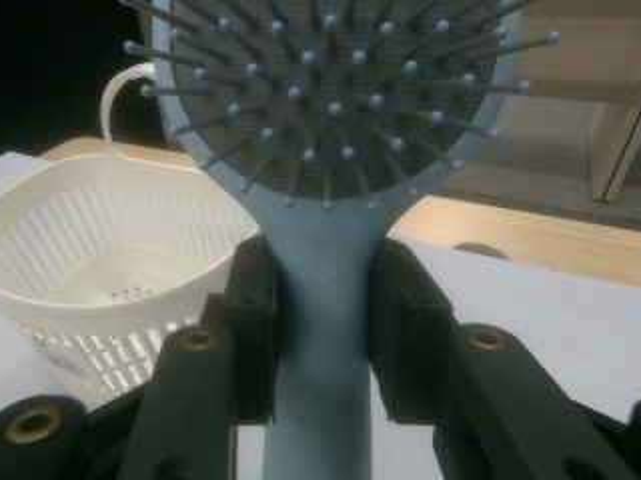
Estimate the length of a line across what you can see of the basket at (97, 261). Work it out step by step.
Actual span ≈ 12.2 cm
Edge pixels: (24, 333), (189, 169)
Span in the image = √((189 − 24)² + (333 − 169)²) = 233 px
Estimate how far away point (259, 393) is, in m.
0.078
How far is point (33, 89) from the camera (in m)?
1.166
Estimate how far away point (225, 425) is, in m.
0.053
